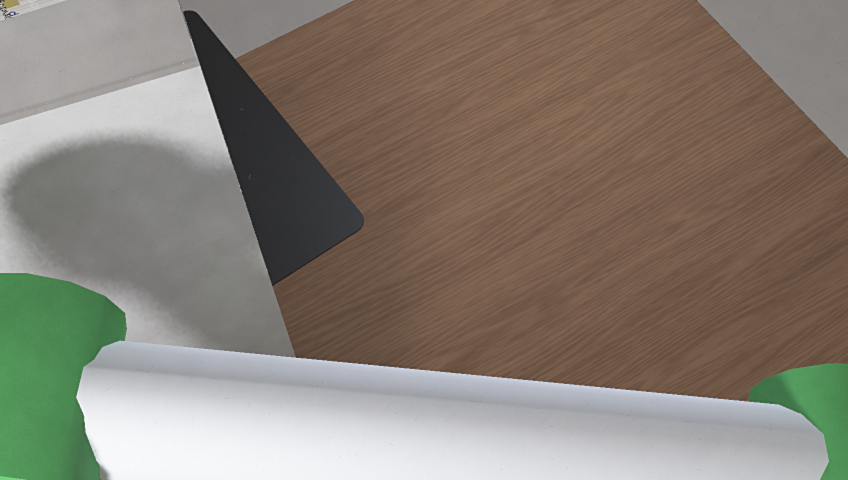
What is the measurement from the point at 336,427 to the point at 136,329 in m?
0.36

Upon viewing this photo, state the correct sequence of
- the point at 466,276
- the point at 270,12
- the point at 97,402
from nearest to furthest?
the point at 97,402 → the point at 466,276 → the point at 270,12

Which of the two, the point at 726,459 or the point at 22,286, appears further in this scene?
the point at 726,459

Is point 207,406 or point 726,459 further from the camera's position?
point 726,459

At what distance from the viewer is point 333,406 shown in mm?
659

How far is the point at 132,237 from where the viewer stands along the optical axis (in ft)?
2.76

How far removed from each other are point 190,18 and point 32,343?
1.01 meters

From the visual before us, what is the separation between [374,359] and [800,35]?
1427 millimetres

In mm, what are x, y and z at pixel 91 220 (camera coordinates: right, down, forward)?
(-235, -14, 806)

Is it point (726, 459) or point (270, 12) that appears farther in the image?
point (270, 12)

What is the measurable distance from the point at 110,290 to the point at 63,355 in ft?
0.91

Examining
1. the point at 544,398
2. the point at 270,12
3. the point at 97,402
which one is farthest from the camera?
the point at 270,12

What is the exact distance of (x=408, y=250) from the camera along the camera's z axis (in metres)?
1.38

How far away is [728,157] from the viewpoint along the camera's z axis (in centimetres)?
142.5

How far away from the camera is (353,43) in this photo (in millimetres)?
1527

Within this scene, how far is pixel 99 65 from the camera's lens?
711 millimetres

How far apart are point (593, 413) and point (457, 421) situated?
89 millimetres

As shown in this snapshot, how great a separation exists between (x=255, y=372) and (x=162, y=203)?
209 mm

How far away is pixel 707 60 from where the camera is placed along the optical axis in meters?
1.50

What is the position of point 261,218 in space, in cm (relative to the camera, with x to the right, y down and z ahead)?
(-20.0, -2.6, 139.9)

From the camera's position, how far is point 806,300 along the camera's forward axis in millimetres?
1328

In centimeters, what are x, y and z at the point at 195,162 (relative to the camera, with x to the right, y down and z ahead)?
(-15.9, -5.4, 79.1)

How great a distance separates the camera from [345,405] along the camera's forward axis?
0.66m
